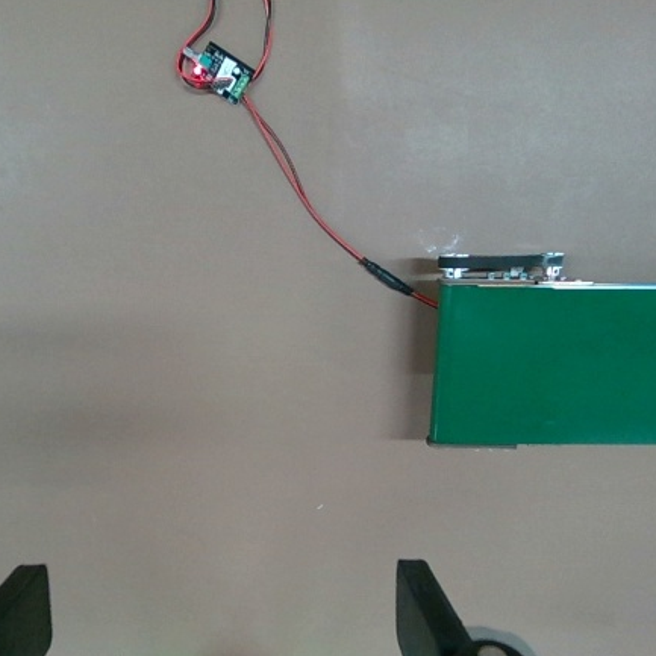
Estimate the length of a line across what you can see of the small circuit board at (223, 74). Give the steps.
Real size ≈ 5.1 cm
Edge pixels: (198, 57), (246, 89)
Size in pixels = √((246 - 198)² + (89 - 57)²) = 58 px
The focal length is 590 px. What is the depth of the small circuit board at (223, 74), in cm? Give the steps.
Depth = focal length · real size / size in pixels = 590 · 5.1 / 58 = 51.9 cm
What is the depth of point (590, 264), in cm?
57.7
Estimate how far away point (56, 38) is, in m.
0.536
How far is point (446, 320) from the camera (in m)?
0.526
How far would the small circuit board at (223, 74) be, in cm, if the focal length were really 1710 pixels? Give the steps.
Depth = focal length · real size / size in pixels = 1710 · 5.1 / 58 = 150.4 cm
